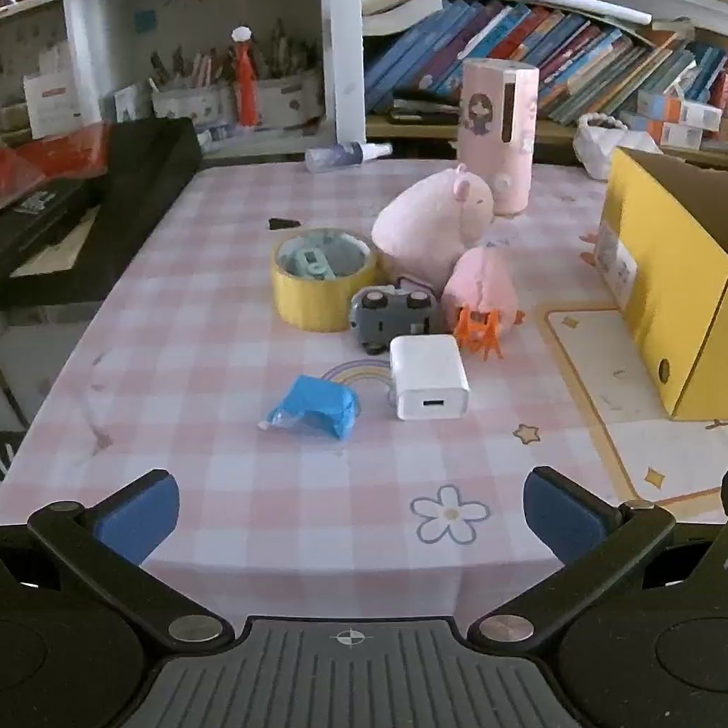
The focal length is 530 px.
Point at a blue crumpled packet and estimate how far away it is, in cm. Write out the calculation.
Pixel: (312, 408)
Opposite edges: (280, 401), (357, 413)
Size in pixels = √((357 − 280)² + (413 − 401)²) = 78 px
Actual size ≈ 4.5 cm
Depth = focal length × actual size / size in pixels = 530 × 4.5 / 78 = 30.6 cm
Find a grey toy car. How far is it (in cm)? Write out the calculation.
Pixel: (395, 312)
Opposite edges: (351, 326), (439, 302)
Size in pixels = √((439 − 351)² + (326 − 302)²) = 91 px
Actual size ≈ 6.3 cm
Depth = focal length × actual size / size in pixels = 530 × 6.3 / 91 = 36.7 cm
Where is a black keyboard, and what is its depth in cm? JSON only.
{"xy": [67, 211], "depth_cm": 51.9}
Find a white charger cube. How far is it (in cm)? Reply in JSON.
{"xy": [427, 378], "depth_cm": 31.7}
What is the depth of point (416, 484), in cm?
28.4
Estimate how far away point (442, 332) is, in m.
0.37
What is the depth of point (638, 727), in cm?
3.7
